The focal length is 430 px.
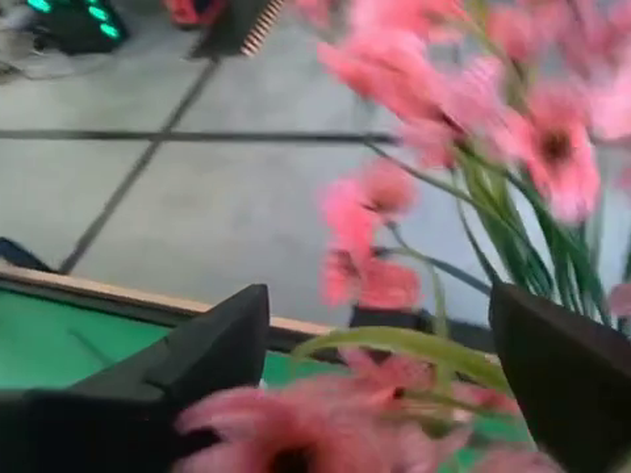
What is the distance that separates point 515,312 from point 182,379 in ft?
0.230

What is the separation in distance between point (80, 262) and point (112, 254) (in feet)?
0.472

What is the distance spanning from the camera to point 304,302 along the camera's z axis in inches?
57.18

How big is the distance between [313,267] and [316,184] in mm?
405

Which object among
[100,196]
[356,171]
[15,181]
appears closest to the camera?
[356,171]

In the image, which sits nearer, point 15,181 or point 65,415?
point 65,415

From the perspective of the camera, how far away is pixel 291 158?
1.912 m

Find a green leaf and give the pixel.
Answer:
(397,344)

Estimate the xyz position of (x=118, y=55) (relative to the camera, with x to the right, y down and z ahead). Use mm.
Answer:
(-1349, -1246, 2988)

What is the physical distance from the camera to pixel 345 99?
6.821 ft

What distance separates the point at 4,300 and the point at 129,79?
2518 millimetres

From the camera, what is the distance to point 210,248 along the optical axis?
1706 millimetres

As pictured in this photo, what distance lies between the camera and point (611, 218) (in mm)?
1316

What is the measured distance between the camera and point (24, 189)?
228.9 centimetres

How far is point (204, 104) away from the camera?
2.351m

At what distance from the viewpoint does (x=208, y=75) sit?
253.3cm

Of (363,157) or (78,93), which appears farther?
(78,93)

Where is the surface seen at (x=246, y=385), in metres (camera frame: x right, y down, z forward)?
(-0.014, 0.031, 0.090)
